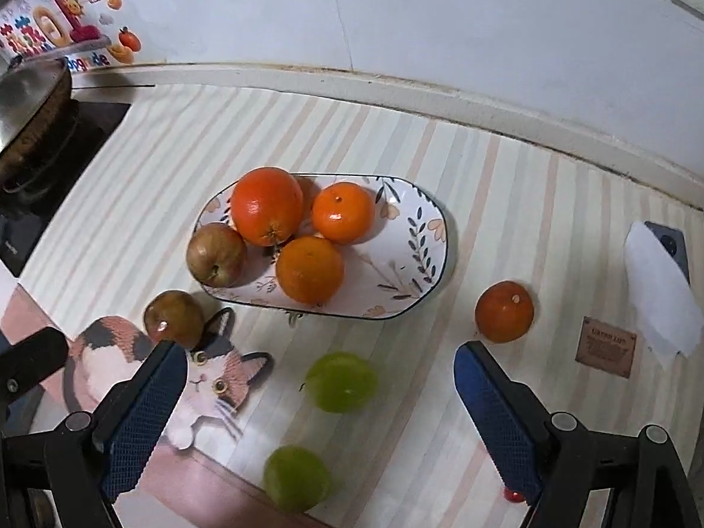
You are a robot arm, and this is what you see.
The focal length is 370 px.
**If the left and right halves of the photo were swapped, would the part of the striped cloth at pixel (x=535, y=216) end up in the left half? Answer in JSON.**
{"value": "yes"}

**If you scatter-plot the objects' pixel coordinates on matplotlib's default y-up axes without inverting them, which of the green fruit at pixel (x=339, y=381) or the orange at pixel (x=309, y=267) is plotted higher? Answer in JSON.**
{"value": "the green fruit"}

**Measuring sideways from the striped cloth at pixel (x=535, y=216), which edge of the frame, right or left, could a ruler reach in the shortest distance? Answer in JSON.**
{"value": "right"}

